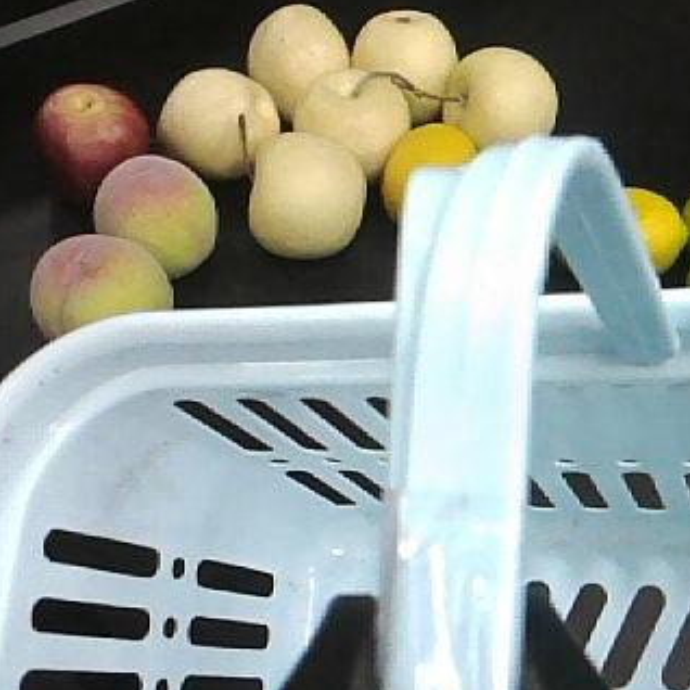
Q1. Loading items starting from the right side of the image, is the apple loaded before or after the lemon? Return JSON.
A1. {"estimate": "after"}

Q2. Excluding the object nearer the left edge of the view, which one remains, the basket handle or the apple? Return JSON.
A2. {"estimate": "the basket handle"}

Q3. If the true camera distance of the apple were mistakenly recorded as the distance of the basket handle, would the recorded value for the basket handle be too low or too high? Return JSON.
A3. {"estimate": "too high"}

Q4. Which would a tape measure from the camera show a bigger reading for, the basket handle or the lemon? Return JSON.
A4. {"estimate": "the lemon"}

